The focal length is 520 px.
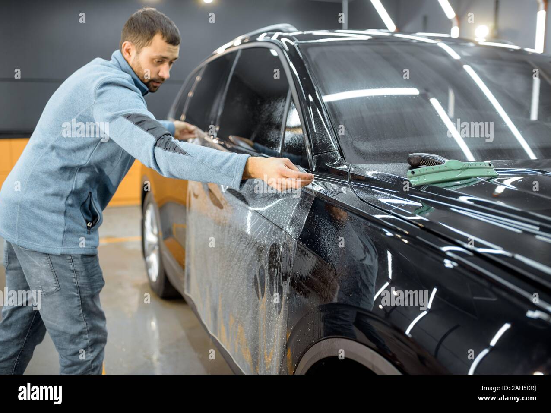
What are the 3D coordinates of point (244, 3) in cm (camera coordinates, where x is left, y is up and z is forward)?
(48, 313, 803)

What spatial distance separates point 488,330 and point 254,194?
1.03 metres

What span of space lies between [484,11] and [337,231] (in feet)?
18.1

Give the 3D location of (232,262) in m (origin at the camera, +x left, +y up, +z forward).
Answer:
(0.15, -0.20, 1.84)

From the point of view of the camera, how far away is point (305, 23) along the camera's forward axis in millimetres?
8280

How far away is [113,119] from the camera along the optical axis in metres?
1.47

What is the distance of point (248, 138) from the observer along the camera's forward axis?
2071mm

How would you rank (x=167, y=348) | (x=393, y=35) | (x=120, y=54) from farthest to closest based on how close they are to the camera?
(x=167, y=348), (x=393, y=35), (x=120, y=54)

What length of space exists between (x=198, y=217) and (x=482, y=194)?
131cm

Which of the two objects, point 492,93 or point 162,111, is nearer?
point 492,93

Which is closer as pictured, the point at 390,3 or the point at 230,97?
the point at 230,97

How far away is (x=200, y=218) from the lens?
2.22 m

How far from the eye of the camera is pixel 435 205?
120 centimetres

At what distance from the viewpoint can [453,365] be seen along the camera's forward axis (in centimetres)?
90

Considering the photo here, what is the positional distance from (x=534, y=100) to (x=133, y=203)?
5.73 m

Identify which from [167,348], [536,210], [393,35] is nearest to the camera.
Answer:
[536,210]

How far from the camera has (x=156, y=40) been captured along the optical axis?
5.29 feet

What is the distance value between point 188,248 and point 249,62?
34.8 inches

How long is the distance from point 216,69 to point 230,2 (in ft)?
18.8

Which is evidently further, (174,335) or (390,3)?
(390,3)

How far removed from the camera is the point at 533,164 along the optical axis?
4.97 ft

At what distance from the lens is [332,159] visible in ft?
5.08
